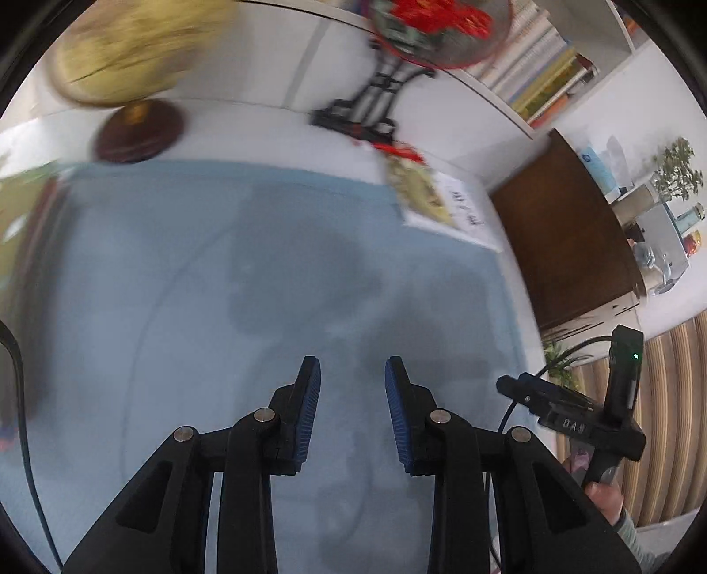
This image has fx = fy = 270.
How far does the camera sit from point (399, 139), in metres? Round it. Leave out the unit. 0.43
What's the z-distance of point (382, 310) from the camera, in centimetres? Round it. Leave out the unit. 26
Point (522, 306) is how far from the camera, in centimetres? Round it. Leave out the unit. 41
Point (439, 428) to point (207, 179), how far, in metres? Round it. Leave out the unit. 0.28
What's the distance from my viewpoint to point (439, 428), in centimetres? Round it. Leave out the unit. 7
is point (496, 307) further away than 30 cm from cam Yes
